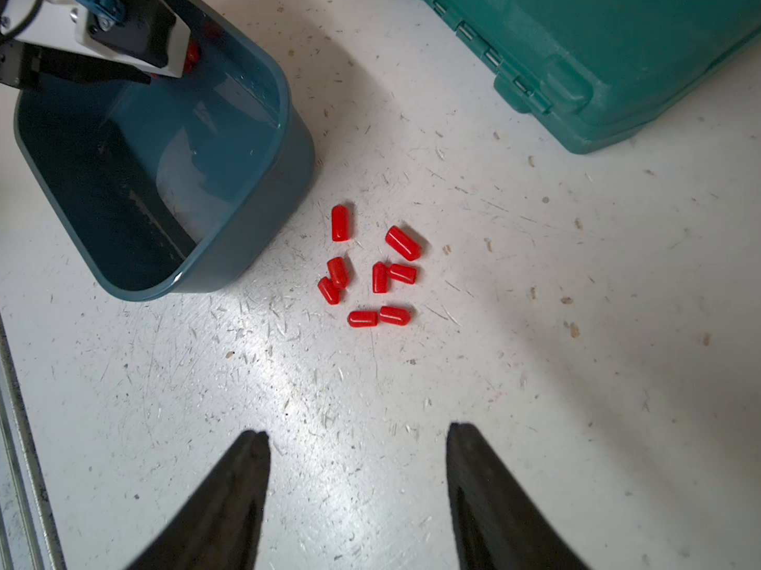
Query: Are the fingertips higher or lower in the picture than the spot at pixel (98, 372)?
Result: lower
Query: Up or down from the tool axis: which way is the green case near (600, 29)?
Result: up
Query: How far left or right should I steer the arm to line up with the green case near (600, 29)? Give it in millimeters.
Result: right: 113
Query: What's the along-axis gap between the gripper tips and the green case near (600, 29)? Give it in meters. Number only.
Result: 0.124
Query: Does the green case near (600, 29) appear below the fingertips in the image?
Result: no
